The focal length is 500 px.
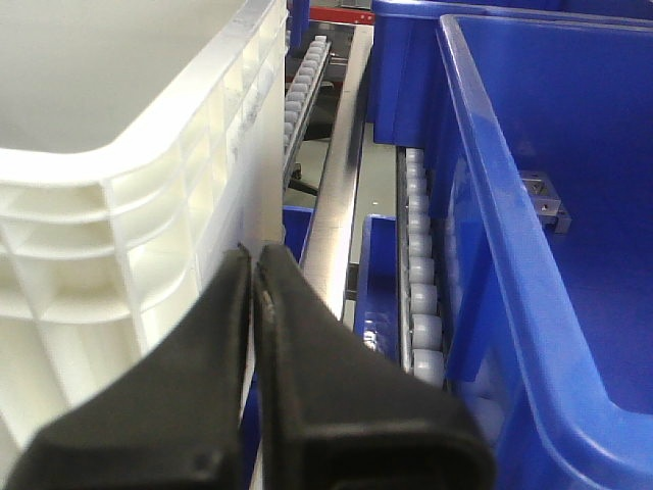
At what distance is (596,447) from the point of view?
130 millimetres

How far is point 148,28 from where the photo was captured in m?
0.382

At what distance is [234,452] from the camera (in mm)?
52

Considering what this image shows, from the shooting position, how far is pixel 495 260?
20.3cm

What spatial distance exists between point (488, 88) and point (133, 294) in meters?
0.444

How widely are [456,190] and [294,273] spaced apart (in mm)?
261

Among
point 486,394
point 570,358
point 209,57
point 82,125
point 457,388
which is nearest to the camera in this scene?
point 570,358

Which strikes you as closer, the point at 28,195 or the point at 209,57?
the point at 28,195

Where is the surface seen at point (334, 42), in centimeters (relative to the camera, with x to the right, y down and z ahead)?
(1.7, -34.1, 93.0)

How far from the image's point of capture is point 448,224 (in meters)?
0.386

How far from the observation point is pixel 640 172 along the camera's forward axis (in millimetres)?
546

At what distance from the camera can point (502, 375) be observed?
0.736 ft

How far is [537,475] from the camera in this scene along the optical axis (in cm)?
17.7

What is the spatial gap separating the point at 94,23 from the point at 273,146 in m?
0.165

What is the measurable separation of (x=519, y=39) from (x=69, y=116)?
41.6 centimetres

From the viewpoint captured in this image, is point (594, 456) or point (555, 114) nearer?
point (594, 456)

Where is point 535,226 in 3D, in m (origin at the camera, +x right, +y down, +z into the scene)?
(0.087, -0.001, 0.210)

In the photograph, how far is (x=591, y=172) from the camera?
55.0 cm

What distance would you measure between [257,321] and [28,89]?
1.384 feet

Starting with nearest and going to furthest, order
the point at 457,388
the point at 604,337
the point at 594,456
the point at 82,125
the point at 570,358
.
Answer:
the point at 594,456 < the point at 570,358 < the point at 457,388 < the point at 604,337 < the point at 82,125

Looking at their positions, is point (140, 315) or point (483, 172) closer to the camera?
point (140, 315)

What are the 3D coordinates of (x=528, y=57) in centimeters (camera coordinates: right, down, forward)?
(19.8, -16.6, 49.5)

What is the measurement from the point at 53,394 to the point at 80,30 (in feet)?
1.027
